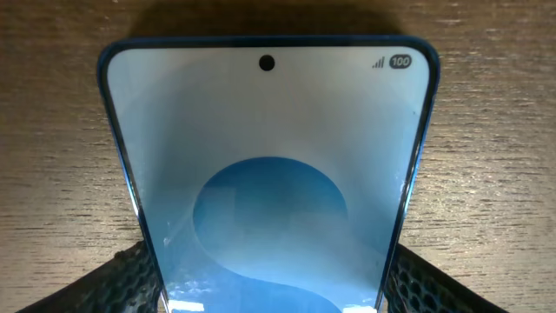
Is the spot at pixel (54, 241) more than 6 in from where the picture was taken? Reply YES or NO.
NO
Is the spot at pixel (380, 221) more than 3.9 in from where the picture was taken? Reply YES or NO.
NO
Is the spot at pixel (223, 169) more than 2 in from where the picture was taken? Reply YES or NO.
YES
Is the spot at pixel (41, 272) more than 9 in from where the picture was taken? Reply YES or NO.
NO
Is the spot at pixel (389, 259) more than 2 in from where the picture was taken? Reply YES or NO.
YES
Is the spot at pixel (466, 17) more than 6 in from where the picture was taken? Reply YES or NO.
NO
